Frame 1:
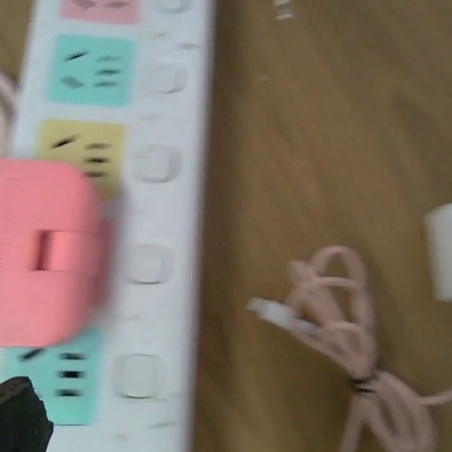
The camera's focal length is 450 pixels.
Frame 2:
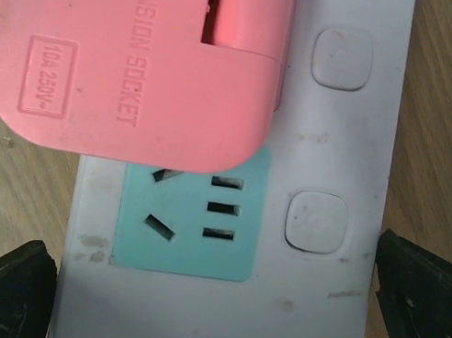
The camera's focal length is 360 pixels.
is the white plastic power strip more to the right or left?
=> Right.
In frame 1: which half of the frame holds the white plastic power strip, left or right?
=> Left.
